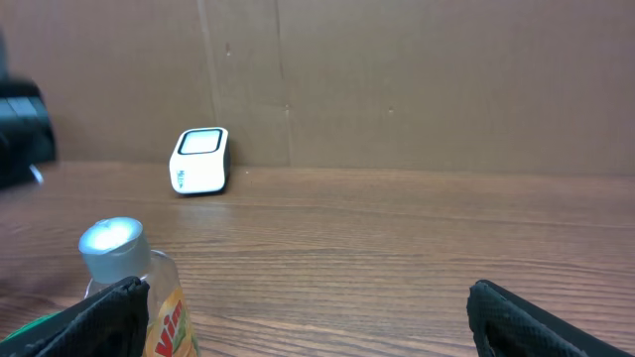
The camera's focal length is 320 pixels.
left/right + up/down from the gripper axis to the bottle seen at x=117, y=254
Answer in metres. Left by 0.104 metres, down by 0.036 metres
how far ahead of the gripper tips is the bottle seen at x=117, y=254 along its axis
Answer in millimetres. Approximately 64 millimetres
